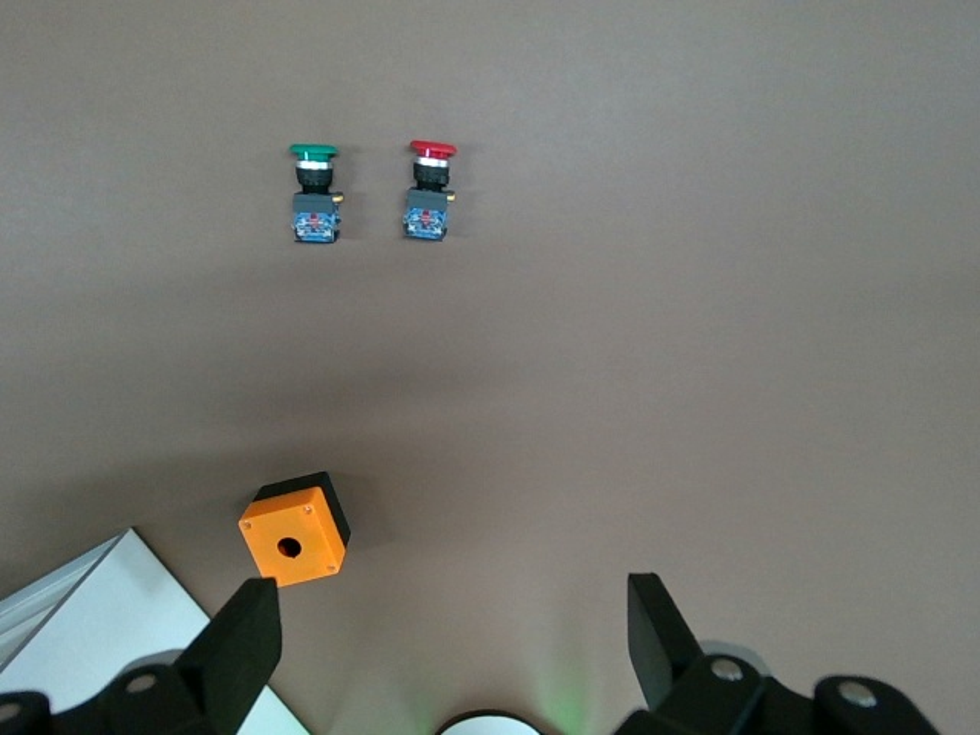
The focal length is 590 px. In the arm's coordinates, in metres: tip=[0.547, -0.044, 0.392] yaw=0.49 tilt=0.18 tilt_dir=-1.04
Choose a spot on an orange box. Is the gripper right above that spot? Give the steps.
Orange box: at (294, 527)
Spot straight below the gripper: (473, 306)
Offset right in the image ≈ -0.167 m
Offset up in the image ≈ -0.190 m
Image right, in the arm's axes = (cos(yaw), sin(yaw)) = (cos(0.49), sin(0.49)) = (0.882, 0.471)
Image up, in the arm's axes = (-sin(yaw), cos(yaw)) = (-0.471, 0.882)
Move = offset right * image right + offset up * image up = -0.167 * (0.882, 0.471) + (-0.190) * (-0.471, 0.882) = (-0.058, -0.246) m
New position = tip + move = (0.547, -0.044) + (-0.058, -0.246) = (0.489, -0.290) m
Length of the move = sqrt((-0.058)^2 + (-0.246)^2) = 0.253 m
Lined up (within 0.02 m)? 0.253 >= 0.02, so no
